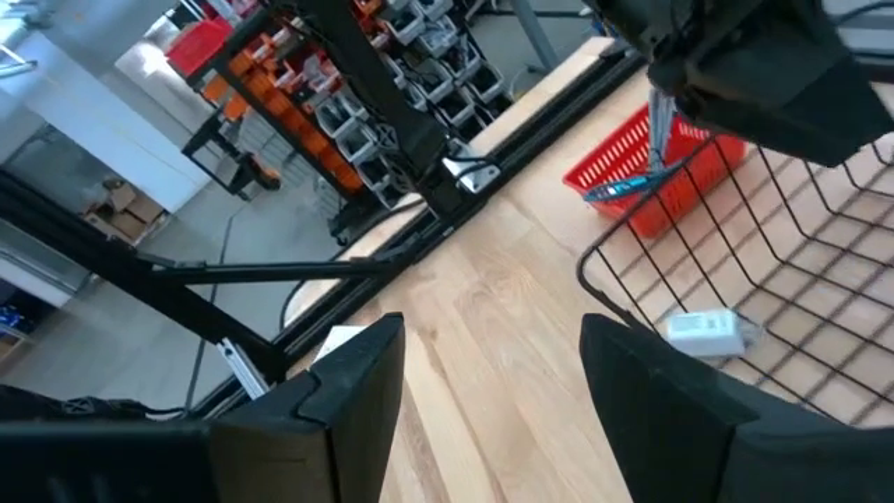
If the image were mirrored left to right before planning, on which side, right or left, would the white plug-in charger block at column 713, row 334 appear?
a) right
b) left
b
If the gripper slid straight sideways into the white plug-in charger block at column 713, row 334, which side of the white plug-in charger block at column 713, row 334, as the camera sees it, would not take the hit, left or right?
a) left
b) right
b
